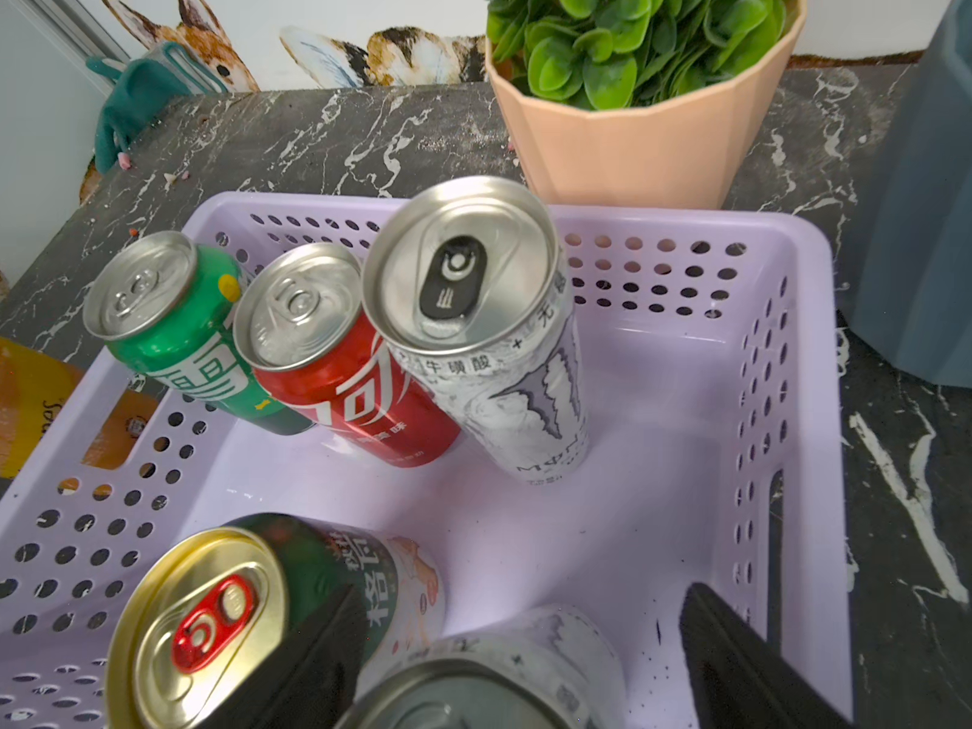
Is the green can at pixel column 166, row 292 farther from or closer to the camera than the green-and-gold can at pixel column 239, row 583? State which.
farther

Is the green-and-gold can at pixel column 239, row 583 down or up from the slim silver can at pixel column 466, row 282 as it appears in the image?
down

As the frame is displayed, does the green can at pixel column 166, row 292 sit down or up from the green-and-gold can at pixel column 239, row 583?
up

